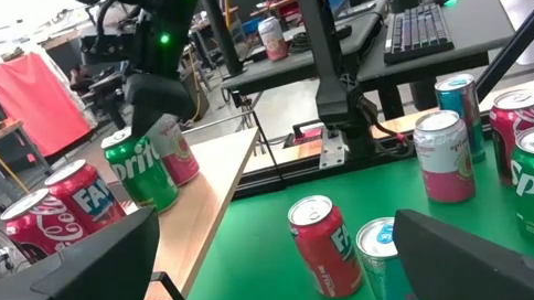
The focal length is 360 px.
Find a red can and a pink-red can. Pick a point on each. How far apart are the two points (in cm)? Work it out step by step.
Red can: at (319, 229), depth ≈ 40.6 cm
Pink-red can: at (76, 184), depth ≈ 42.6 cm
Offset in the image plane ≈ 29.0 cm
Depth offset = 42.6 - 40.6 = 2.0 cm
Distance = √(offset in the image plane² + depth offset²) = √(29.0² + 2.0²) = 29.1 cm
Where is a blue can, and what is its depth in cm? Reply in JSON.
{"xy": [456, 93], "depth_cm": 52.0}
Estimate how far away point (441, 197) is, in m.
0.51
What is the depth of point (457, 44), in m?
0.87
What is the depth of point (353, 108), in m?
0.63
